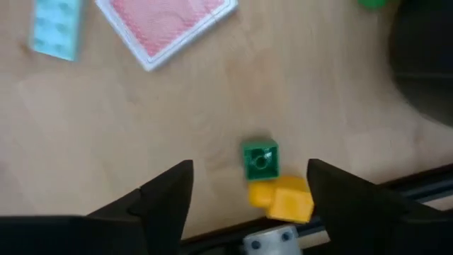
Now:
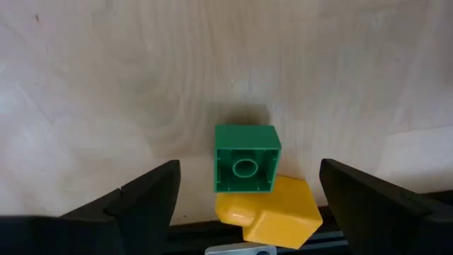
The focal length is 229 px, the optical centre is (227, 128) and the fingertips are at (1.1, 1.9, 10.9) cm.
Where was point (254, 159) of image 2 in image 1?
[264, 155]
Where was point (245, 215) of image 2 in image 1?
[266, 197]
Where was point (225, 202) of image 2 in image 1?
[253, 190]
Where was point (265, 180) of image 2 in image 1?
[273, 169]
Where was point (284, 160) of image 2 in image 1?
[286, 164]
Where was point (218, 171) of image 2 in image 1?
[247, 172]
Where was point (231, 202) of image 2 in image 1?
[256, 189]
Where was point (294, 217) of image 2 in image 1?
[295, 192]
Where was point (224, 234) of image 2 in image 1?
[256, 225]
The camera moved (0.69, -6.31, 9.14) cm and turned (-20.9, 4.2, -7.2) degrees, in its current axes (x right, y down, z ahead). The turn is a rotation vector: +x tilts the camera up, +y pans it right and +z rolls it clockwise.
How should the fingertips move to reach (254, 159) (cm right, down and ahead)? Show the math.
Match in image 1: (264, 155)
Lens distortion: small
Without the rotation = (264, 155) rotated by (20.9, -4.2, 7.2) degrees = (249, 74)
Parallax in y = 74 - 159 = -85 px
Pixels from centre = 74 - 128 = -54 px
Depth = (focal length · move down - pixels from centre · move ahead) / parallax = (229 · (-6.31) - (-54) · 9.14) / (-85) = (-1444.99 - (-493.56)) / (-85) = -951.43 / (-85) = 11.2 cm
Right of the camera = (x - centre x) · depth / focal length = (254 - 227) · 11.2 / 229 = 1.3 cm
Down from the camera = (y - centre y) · depth / focal length = (159 - 128) · 11.2 / 229 = 1.5 cm
From the fingertips = (right, down, depth) - fingertips = (1.3, 1.5, 11.2) - (1.1, 1.9, 10.9) = (0.2, -0.4, 0.3) cm
Between the fingers? yes
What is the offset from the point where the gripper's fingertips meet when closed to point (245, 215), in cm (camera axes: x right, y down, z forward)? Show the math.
Match in image 1: (266, 197)
Lens distortion: small
Without the rotation = (266, 197) rotated by (20.9, -4.2, 7.2) degrees = (244, 114)
Parallax in y = 114 - 215 = -101 px
Pixels from centre = 114 - 128 = -14 px
Depth = (focal length · move down - pixels from centre · move ahead) / parallax = (229 · (-6.31) - (-14) · 9.14) / (-101) = (-1444.99 - (-127.96)) / (-101) = -1317.03 / (-101) = 13.0 cm
Right of the camera = (x - centre x) · depth / focal length = (245 - 227) · 13.0 / 229 = 1.0 cm
Down from the camera = (y - centre y) · depth / focal length = (215 - 128) · 13.0 / 229 = 4.9 cm
From the fingertips = (right, down, depth) - fingertips = (1.0, 4.9, 13.0) - (1.1, 1.9, 10.9) = (-0.1, 3.0, 2.1) cm
Between the fingers? no
